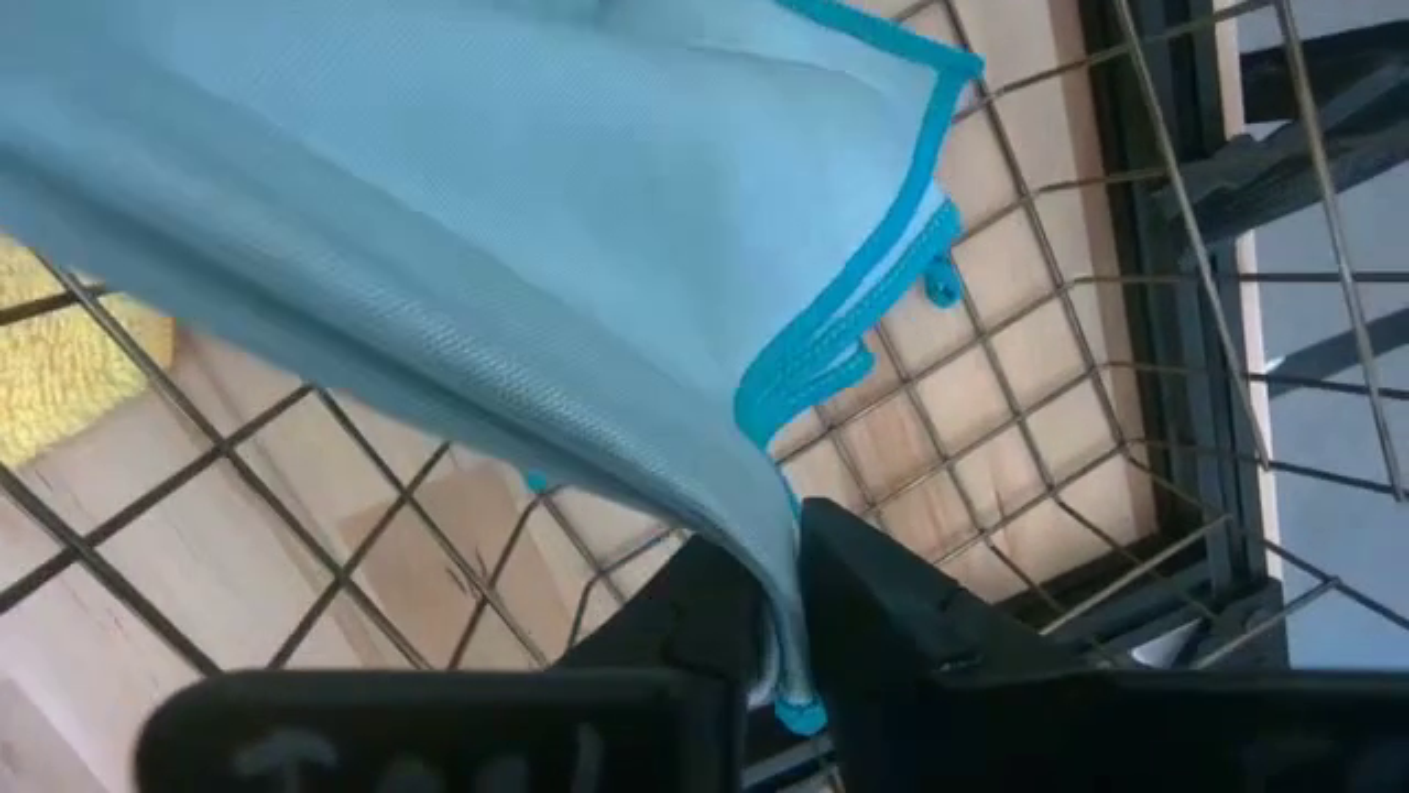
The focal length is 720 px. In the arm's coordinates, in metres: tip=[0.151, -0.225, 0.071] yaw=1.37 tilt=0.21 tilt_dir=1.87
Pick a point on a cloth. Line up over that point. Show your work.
Cloth: at (71, 375)
Going straight down, the gripper lands at: (692, 391)
Offset right in the picture ≈ -0.141 m
Offset up in the picture ≈ 0.010 m
Picture right, in the arm's axes = (cos(yaw), sin(yaw)) = (cos(1.37), sin(1.37)) = (0.199, 0.980)
Picture up, in the arm's axes = (-sin(yaw), cos(yaw)) = (-0.980, 0.199)
Move = offset right * picture right + offset up * picture up = -0.141 * (0.199, 0.980) + 0.010 * (-0.980, 0.199) = (-0.038, -0.136) m
New position = tip + move = (0.151, -0.225) + (-0.038, -0.136) = (0.113, -0.361) m
Distance to move = sqrt((-0.038)^2 + (-0.136)^2) = 0.141 m
Already lined up (within 0.02 m)? 0.141 >= 0.02, so no
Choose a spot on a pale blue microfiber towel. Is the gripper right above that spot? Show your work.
Pale blue microfiber towel: at (560, 216)
Going straight down, the gripper lands at: (692, 391)
Offset right in the picture ≈ -0.031 m
Offset up in the picture ≈ 0.045 m
Picture right, in the arm's axes = (cos(yaw), sin(yaw)) = (cos(1.37), sin(1.37)) = (0.199, 0.980)
Picture up, in the arm's axes = (-sin(yaw), cos(yaw)) = (-0.980, 0.199)
Move = offset right * picture right + offset up * picture up = -0.031 * (0.199, 0.980) + 0.045 * (-0.980, 0.199) = (-0.050, -0.021) m
New position = tip + move = (0.151, -0.225) + (-0.050, -0.021) = (0.101, -0.246) m
Distance to move = sqrt((-0.050)^2 + (-0.021)^2) = 0.054 m
Lined up (within 0.02 m)? 0.054 >= 0.02, so no
